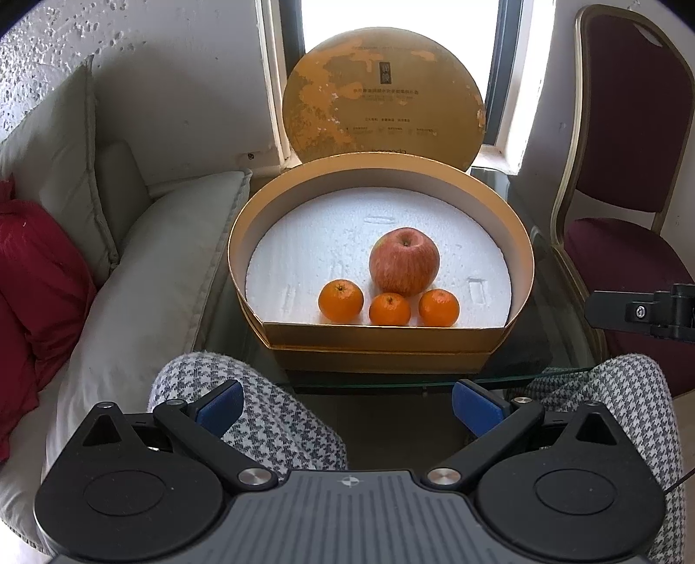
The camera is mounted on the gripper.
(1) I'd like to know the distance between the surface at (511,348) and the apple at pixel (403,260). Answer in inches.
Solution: 7.1 inches
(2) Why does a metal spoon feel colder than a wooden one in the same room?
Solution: Metal conducts heat away from your hand faster than wood does.
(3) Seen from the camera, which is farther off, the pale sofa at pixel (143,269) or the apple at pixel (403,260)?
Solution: the pale sofa
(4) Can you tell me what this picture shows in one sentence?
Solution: A round gold box holding an apple and three small oranges sits on a glass table in front of a window, with my gripper at the bottom of the view.
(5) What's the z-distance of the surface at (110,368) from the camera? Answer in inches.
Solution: 13.1 inches
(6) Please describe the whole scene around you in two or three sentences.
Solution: I'm facing a glass table with an open round gold box on it, which holds a red apple and three small orange citrus fruits on a white lining. The box's worn round lid leans upright by the window behind it. A pale sofa with a red cloth on it is on the left, and a maroon chair is on the right.
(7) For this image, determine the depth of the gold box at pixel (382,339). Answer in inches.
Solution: 11.5 inches
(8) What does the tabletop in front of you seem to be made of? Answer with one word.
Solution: Glass
